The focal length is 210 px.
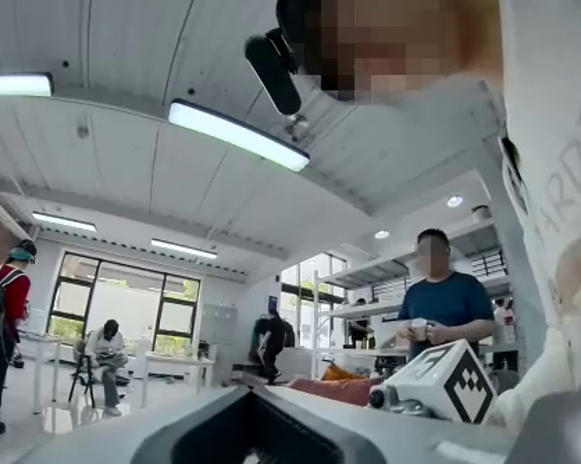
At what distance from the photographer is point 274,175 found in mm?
2499

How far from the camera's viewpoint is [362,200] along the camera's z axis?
2913 mm

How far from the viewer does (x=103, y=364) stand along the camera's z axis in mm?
1427

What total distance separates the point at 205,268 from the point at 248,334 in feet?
6.988

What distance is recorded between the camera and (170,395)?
2.361 m

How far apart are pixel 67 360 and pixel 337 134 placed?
5.980 meters

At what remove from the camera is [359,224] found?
10.626 feet

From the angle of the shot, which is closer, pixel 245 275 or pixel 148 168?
pixel 148 168

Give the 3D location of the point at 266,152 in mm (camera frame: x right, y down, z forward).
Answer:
(-187, -678, 1773)

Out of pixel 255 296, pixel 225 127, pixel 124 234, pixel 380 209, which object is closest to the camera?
pixel 225 127

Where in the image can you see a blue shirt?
(445, 303)

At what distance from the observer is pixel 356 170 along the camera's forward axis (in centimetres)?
244.2

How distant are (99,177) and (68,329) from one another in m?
3.743

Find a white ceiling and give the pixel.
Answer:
(148, 36)

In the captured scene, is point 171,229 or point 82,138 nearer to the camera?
point 82,138

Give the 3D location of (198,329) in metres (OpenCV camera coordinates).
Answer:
(-2.140, 2.266, 4.203)

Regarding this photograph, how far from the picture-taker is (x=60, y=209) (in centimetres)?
242.8

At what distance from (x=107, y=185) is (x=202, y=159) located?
4.967ft

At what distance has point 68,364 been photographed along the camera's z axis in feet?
7.148
